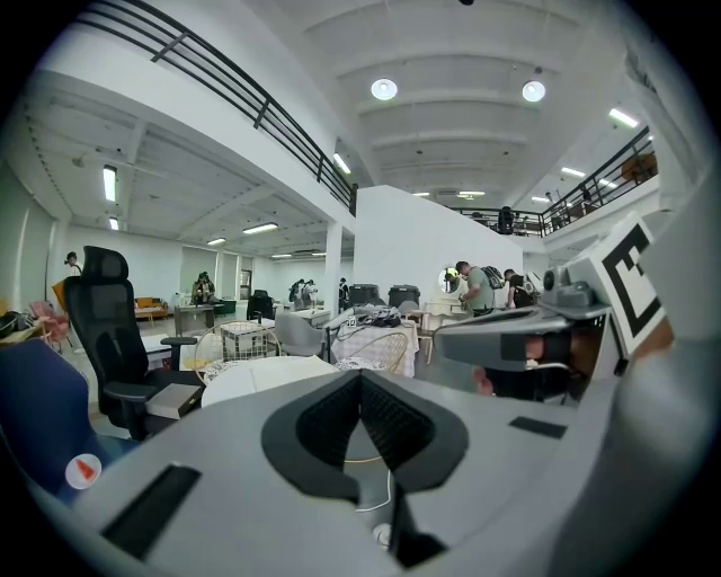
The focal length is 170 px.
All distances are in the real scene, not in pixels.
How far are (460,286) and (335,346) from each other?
3151 millimetres

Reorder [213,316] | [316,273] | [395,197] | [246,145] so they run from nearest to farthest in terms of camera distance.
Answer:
[246,145] < [213,316] < [395,197] < [316,273]

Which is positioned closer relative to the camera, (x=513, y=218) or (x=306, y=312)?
(x=306, y=312)

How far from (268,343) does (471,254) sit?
14.359 feet

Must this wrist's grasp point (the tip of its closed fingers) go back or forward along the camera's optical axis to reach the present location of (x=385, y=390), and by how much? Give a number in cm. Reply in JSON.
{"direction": "back", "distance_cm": 3.0}

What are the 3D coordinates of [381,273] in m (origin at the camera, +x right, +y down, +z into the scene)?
(0.505, -0.351, 4.027)

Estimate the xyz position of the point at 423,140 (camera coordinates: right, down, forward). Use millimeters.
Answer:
(2136, -5031, 4515)

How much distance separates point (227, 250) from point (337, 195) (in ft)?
14.749

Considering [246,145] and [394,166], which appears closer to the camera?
[246,145]

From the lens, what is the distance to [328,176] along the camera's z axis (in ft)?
10.657

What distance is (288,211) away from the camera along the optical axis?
342.9 cm

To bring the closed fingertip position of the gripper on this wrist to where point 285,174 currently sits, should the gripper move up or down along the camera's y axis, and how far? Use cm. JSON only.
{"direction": "up", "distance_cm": 161.5}

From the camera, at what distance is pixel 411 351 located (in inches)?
51.93

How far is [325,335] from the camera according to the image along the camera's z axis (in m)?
1.438

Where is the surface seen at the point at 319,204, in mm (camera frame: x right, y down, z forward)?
(-719, -1474, 2785)

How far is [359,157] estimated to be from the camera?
4.426 metres

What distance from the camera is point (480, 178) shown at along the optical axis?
19.154 feet

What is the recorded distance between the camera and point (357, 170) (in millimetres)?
5482

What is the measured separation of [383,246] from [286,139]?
2.958m

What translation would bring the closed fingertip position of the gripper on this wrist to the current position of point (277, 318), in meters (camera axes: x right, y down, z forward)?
(-0.677, 0.194, 1.183)

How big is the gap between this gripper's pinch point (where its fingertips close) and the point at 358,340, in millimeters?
1403

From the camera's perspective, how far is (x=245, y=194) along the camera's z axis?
2493 mm

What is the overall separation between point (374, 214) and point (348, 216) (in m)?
0.715

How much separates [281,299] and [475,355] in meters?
6.991

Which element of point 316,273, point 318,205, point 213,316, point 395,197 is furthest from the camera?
point 316,273

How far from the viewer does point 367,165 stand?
5001mm

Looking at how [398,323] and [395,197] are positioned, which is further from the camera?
[395,197]
